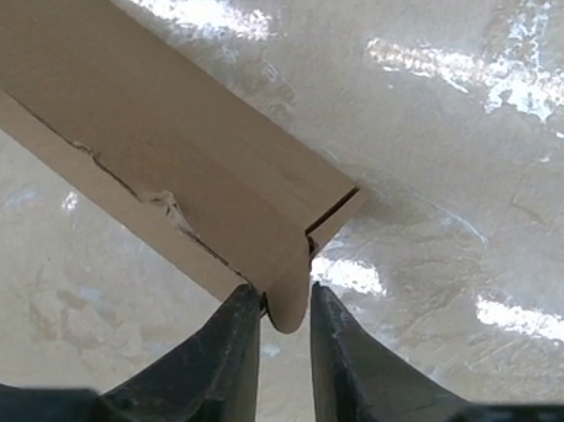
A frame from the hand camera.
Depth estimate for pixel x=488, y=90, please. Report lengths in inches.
From where the picture was taken, pixel x=488, y=90 is about 10.6 in away.

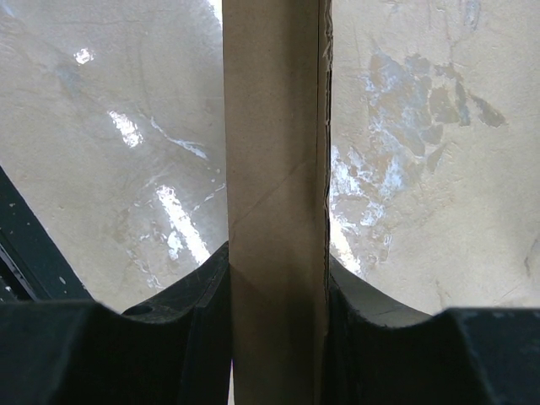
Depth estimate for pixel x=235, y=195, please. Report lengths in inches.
From where the picture was taken, pixel x=235, y=195 is about 4.3 in away.

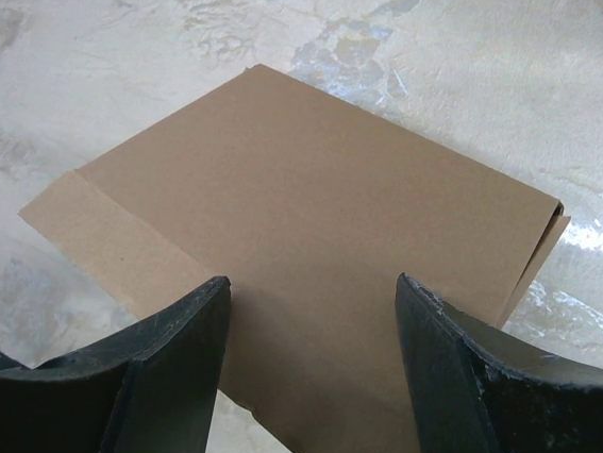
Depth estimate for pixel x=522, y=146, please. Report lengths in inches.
From where the picture was taken, pixel x=522, y=146 is about 9.0 in away.

